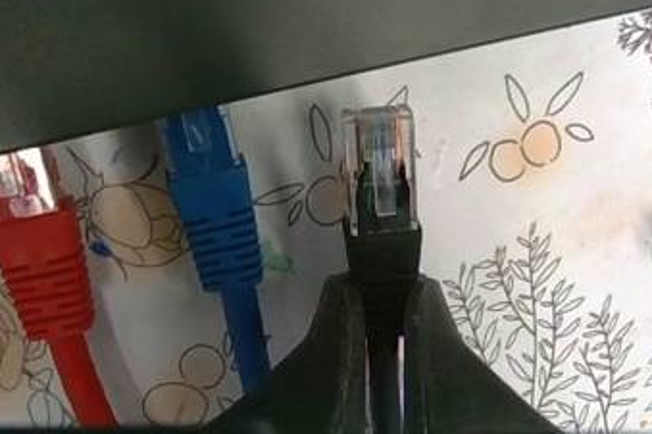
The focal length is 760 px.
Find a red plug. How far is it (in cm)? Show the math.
Position in the image: (31, 233)
Endpoints: (13, 299), (90, 283)
Size in the image = sqrt((90 - 13)^2 + (299 - 283)^2) = 79 px
True size: about 1.2 cm
Depth = focal length * true size / size in the image = 760 * 1.2 / 79 = 11.5 cm
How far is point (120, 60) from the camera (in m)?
0.11
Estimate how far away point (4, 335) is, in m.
0.14
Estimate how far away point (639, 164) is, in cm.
16.5
